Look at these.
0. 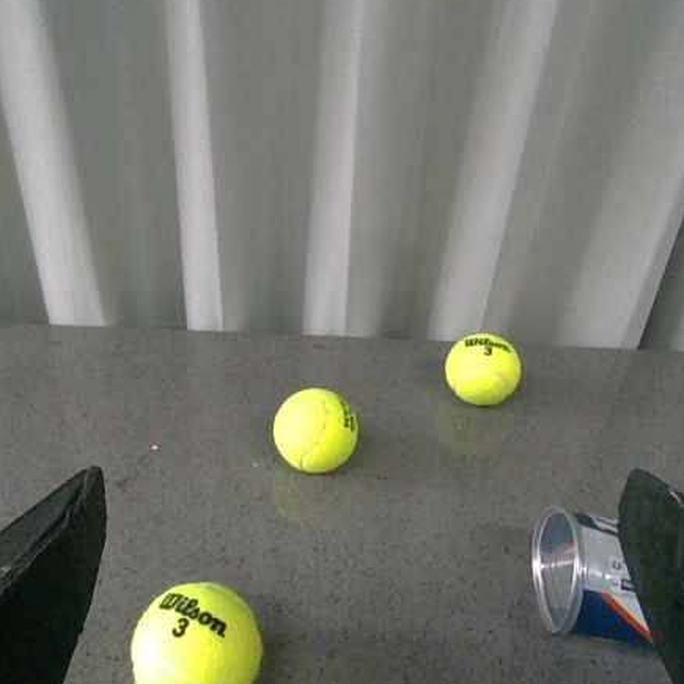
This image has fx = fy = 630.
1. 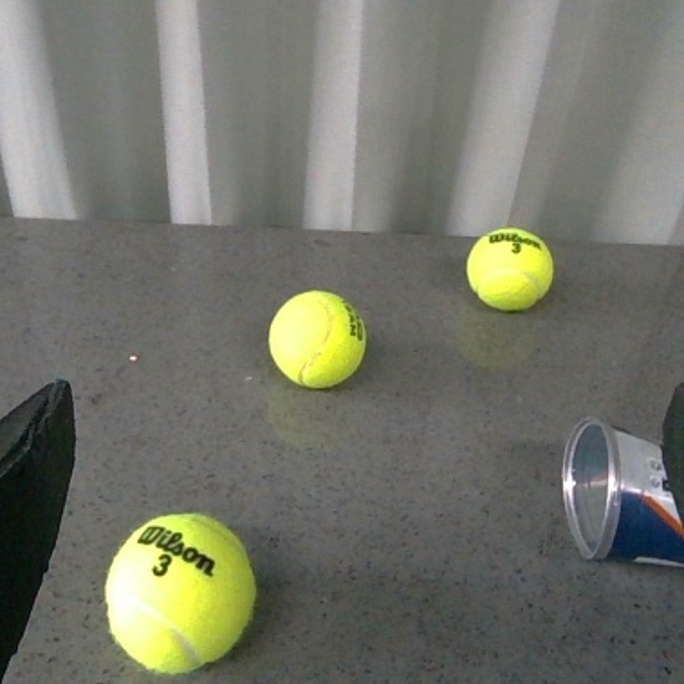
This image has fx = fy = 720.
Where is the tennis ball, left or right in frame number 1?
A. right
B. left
B.

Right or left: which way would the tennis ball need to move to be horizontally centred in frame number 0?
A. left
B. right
B.

